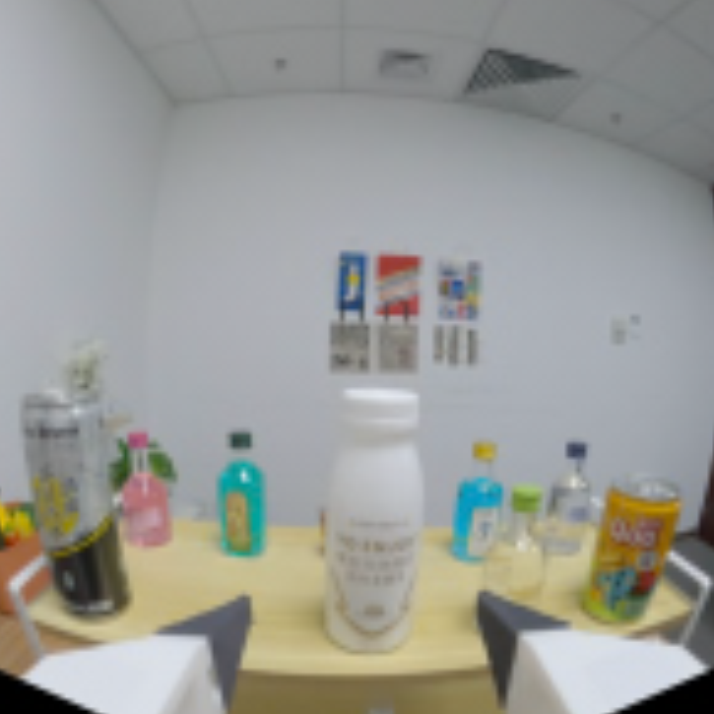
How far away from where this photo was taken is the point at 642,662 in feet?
0.183

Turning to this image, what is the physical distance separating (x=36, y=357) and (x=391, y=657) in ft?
4.565

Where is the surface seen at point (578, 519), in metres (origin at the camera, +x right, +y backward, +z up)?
(0.187, -0.308, -0.132)

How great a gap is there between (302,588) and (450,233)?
1.990m

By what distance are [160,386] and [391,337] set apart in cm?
117.6

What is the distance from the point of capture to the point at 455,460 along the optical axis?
2.077 m

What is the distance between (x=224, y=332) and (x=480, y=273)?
1281mm

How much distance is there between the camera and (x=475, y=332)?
205.8 centimetres

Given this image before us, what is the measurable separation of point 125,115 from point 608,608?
213.7 centimetres

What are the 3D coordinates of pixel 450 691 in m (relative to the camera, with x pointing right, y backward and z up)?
(0.097, -0.329, -0.335)

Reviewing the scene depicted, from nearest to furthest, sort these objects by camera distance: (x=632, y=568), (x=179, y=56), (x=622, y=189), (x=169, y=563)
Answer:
(x=632, y=568) → (x=169, y=563) → (x=179, y=56) → (x=622, y=189)

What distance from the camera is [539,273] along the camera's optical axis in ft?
6.759

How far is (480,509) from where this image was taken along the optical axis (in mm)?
311

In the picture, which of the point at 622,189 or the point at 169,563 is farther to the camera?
the point at 622,189

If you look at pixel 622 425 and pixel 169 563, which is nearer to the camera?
pixel 169 563

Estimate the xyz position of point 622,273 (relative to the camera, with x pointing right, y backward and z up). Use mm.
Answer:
(1504, -2081, 511)

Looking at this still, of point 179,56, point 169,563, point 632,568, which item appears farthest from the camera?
point 179,56

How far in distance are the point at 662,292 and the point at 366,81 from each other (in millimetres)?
2054

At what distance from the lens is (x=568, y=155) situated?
204.7 centimetres

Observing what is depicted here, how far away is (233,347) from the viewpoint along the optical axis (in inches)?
79.38

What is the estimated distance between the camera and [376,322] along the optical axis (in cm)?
203.8

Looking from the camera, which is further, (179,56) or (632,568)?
(179,56)

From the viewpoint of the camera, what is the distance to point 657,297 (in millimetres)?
2098
